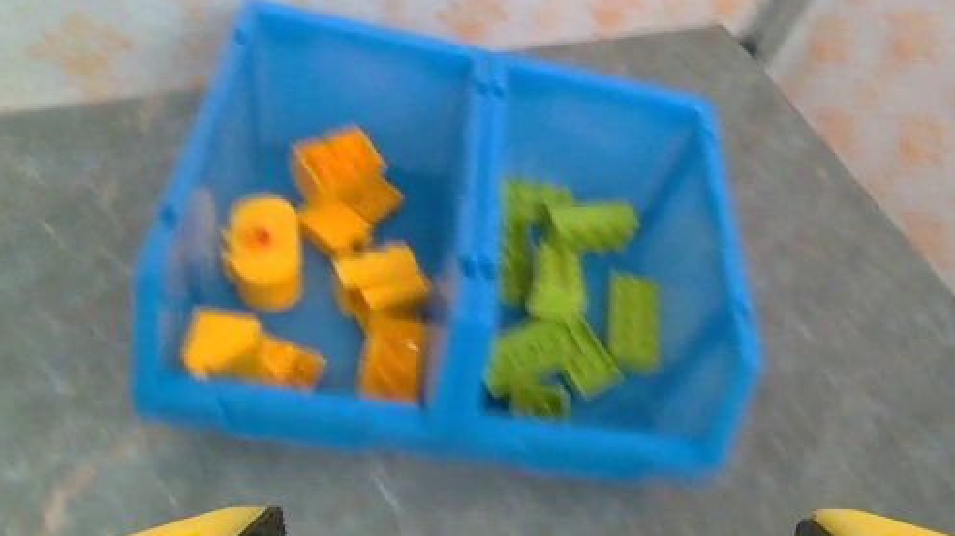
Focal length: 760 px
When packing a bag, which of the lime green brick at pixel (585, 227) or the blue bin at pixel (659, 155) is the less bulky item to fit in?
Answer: the lime green brick
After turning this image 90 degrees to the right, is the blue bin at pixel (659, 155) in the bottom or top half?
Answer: bottom
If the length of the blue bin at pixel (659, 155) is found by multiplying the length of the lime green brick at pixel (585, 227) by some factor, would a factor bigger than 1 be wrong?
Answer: no
